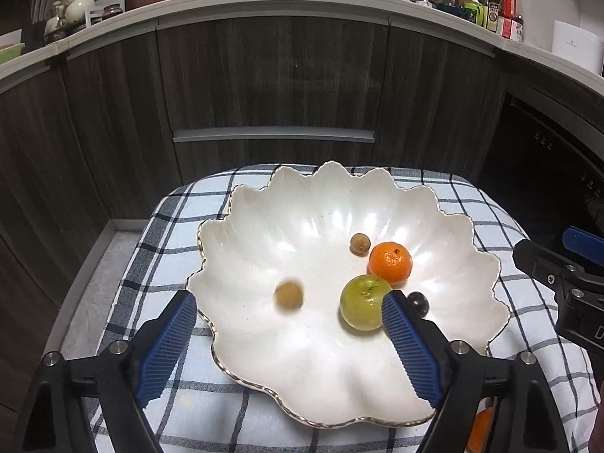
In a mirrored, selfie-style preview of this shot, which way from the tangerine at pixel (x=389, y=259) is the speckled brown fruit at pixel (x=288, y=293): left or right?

right

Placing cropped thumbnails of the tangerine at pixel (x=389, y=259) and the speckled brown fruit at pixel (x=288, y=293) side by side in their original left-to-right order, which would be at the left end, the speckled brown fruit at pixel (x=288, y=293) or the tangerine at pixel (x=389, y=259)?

the speckled brown fruit

